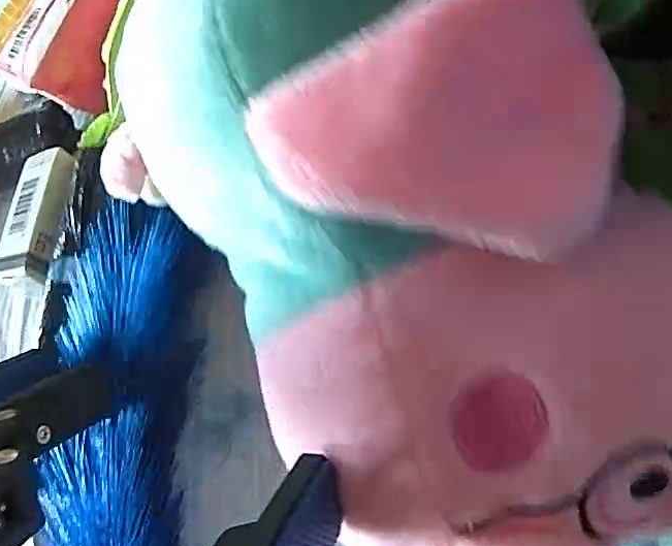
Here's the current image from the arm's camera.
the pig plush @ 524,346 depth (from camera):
0.099 m
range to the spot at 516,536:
0.102 m
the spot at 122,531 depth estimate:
0.211 m
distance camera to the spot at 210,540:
0.199 m
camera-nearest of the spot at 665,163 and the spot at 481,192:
the spot at 481,192
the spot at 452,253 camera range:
0.101 m
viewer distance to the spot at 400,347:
0.105 m
